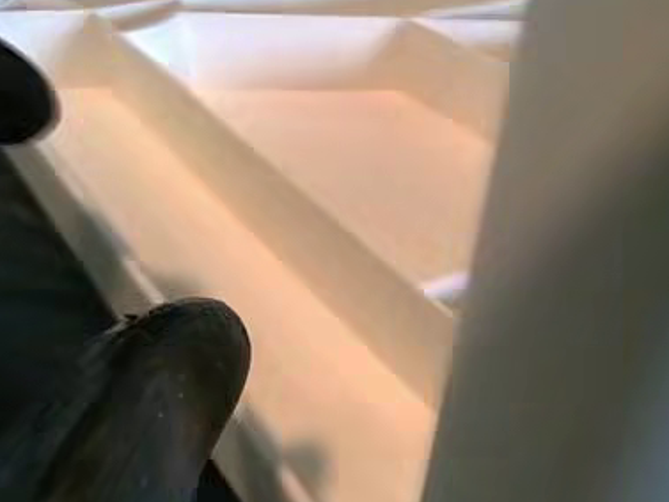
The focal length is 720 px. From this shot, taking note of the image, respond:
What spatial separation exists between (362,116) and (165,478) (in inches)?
8.40

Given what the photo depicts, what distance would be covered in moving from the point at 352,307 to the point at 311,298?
1.4 centimetres

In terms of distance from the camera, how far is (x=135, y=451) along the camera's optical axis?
0.230 feet

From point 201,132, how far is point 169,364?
159mm

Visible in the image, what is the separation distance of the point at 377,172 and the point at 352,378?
0.310ft

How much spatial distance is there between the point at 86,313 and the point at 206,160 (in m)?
0.061

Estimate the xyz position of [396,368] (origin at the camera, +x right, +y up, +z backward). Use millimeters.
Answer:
(14, -27, -164)

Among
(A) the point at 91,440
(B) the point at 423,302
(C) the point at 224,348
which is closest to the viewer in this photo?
(A) the point at 91,440

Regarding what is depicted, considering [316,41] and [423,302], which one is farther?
[316,41]

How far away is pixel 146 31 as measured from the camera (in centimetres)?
27.6

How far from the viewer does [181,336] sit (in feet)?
0.285

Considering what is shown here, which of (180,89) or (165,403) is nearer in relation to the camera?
(165,403)

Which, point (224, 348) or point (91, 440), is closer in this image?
point (91, 440)

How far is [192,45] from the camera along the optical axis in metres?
0.279

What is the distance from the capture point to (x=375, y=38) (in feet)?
0.937

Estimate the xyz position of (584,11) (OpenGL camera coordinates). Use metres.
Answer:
(0.021, 0.020, -0.058)

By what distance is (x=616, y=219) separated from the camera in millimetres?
59

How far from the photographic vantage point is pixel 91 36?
0.275 m

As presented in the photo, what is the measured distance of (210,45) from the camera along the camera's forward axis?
0.918ft

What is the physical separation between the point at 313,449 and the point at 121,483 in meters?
0.083

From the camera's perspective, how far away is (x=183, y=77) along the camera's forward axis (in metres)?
0.276

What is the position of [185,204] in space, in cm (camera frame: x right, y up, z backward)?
(-4.4, 1.4, -22.0)

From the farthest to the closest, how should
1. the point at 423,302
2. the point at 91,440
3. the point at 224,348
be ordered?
the point at 423,302, the point at 224,348, the point at 91,440
